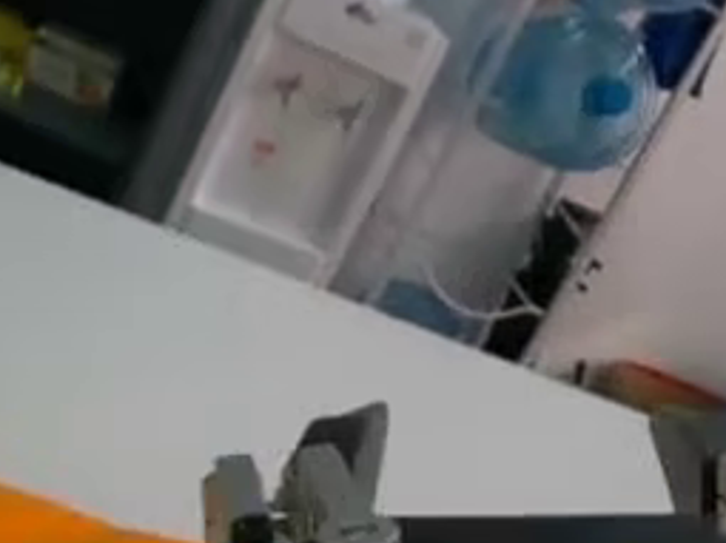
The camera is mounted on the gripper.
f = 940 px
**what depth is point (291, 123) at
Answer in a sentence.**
Point (291, 123) is at a depth of 1498 millimetres.

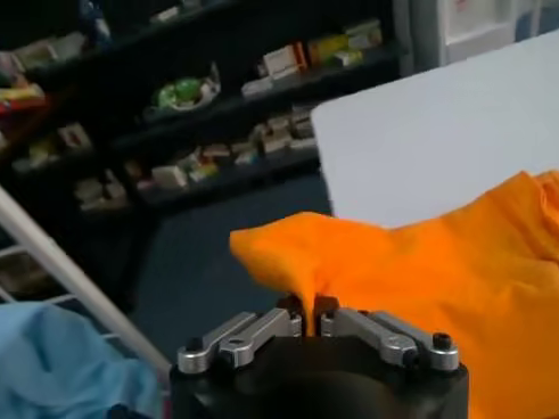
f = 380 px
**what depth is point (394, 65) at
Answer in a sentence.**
Point (394, 65) is at a depth of 1717 millimetres.

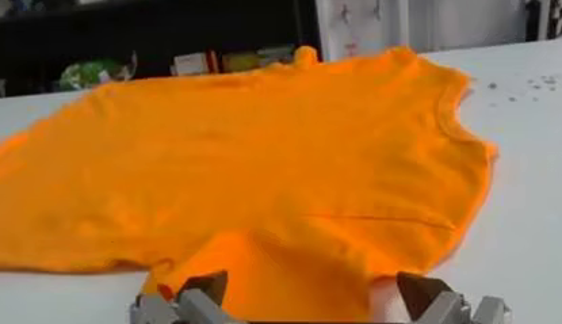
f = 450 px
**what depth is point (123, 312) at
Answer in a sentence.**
Point (123, 312) is at a depth of 261 millimetres.

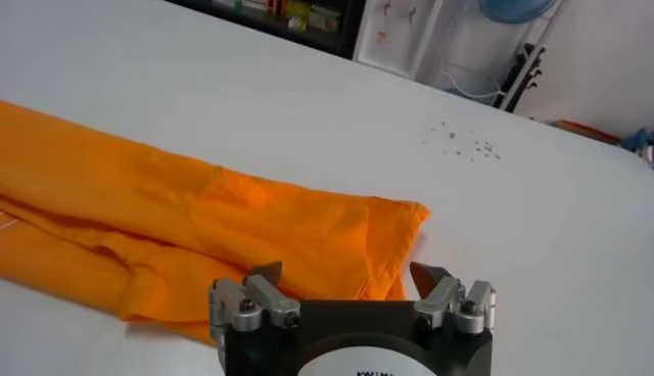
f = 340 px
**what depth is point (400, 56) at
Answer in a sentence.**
Point (400, 56) is at a depth of 1483 millimetres.

